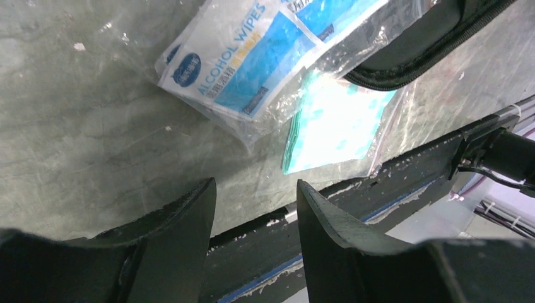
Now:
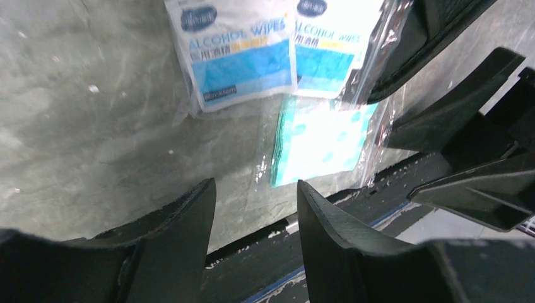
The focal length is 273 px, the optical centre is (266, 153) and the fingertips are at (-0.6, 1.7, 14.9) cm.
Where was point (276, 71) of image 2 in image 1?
[290, 46]
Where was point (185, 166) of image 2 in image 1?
[183, 146]
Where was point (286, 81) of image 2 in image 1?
[306, 47]
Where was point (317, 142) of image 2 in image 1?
[332, 129]
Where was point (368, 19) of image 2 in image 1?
out of view
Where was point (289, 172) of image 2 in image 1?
[303, 158]
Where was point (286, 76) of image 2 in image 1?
[303, 42]
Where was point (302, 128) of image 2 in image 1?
[320, 113]
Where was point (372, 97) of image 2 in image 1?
[391, 83]
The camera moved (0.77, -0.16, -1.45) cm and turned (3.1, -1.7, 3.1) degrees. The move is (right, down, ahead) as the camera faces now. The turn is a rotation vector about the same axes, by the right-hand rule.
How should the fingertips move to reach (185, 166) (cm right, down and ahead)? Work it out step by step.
Match in image 1: (183, 146)
Lens distortion: small
Without the rotation = (183, 146) rotated by (-3.1, 1.7, -3.1) degrees = (192, 165)
Shift in x = 192 − 185 = 7 px, too small to triangulate
Estimated depth ≈ 14.7 cm
Right of the camera = (x − centre x) × depth ÷ focal length = (185 − 266) × 14.7 ÷ 273 = -4.4 cm
Down from the camera = (y − centre y) × depth ÷ focal length = (166 − 153) × 14.7 ÷ 273 = 0.7 cm
Offset = (right, down, depth) − fingertips = (-4.4, 0.7, 14.7) − (-0.6, 1.7, 14.9) = (-3.8, -1.0, -0.2) cm
Would the fingertips close on that exact spot? maybe
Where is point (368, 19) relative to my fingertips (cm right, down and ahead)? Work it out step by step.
Match in image 1: out of view, so can't triangulate
Estimated depth ≈ 13.3 cm
Right of the camera = (x − centre x) × depth ÷ focal length = (368 − 266) × 13.3 ÷ 273 = 5.0 cm
Down from the camera = (y − centre y) × depth ÷ focal length = (19 − 153) × 13.3 ÷ 273 = -6.5 cm
Offset = (right, down, depth) − fingertips = (5.0, -6.5, 13.3) − (-0.6, 1.7, 14.9) = (5.6, -8.2, -1.6) cm
Would the fingertips close on that exact spot? no
